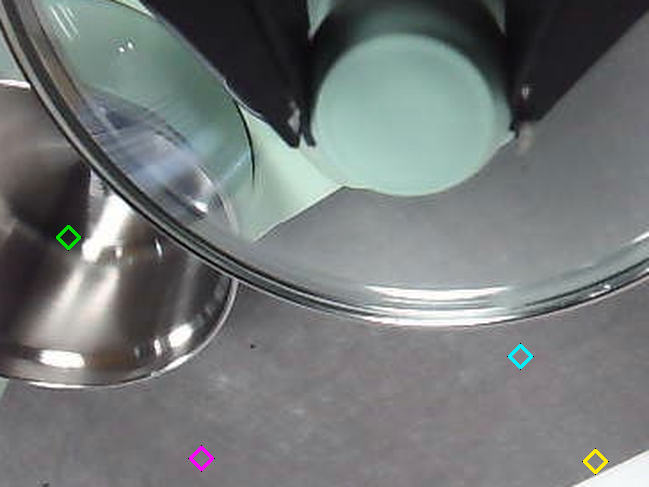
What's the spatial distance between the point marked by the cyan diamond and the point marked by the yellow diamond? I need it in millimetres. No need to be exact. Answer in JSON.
{"answer_mm": 142}
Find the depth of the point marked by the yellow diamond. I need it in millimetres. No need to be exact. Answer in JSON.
{"answer_mm": 637}
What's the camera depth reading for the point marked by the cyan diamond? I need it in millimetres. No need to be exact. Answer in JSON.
{"answer_mm": 571}
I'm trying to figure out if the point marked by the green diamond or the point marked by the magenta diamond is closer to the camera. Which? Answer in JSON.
{"answer": "point marked by the green diamond"}
